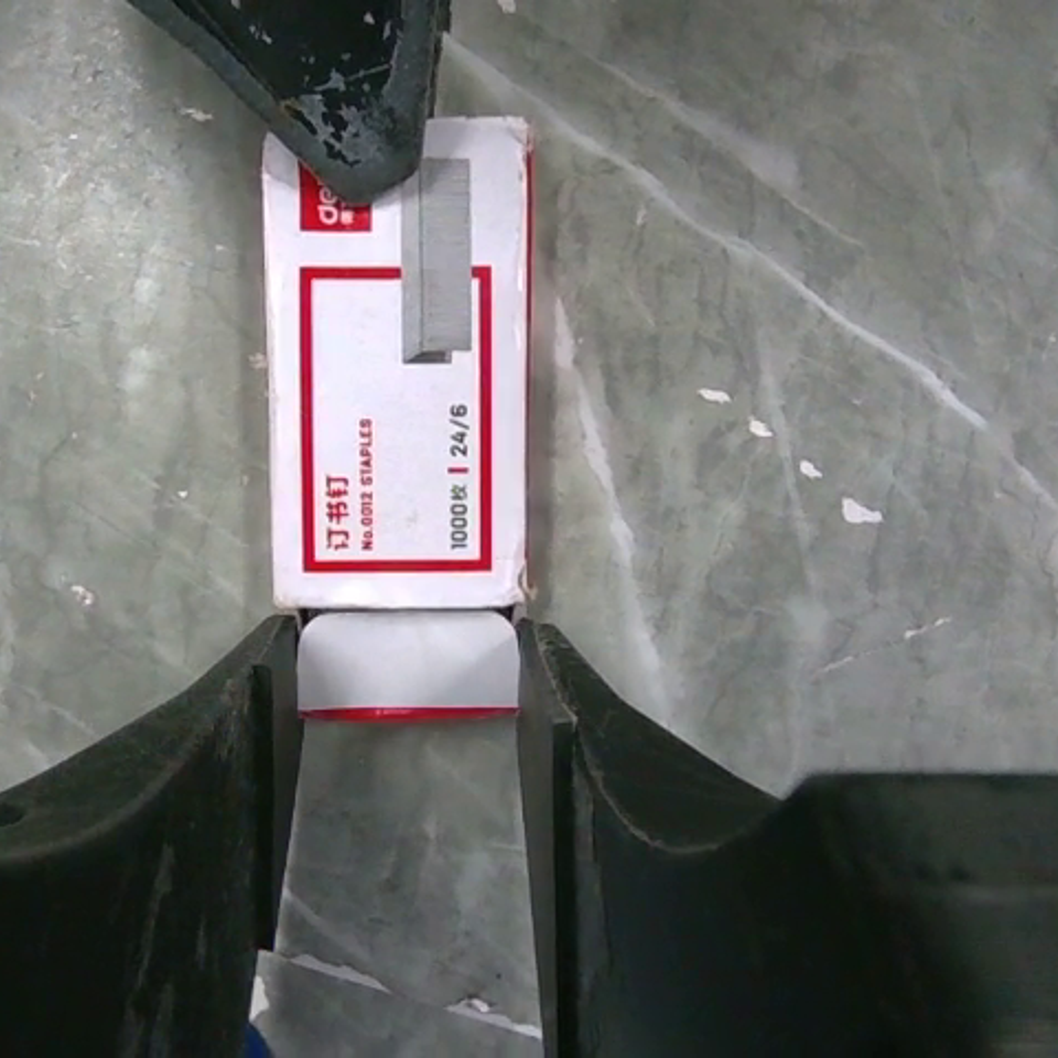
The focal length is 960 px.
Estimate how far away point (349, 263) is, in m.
0.13
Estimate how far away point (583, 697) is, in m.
0.11
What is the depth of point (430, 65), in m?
0.12
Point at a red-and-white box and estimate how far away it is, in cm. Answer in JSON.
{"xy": [397, 428], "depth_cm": 13.5}
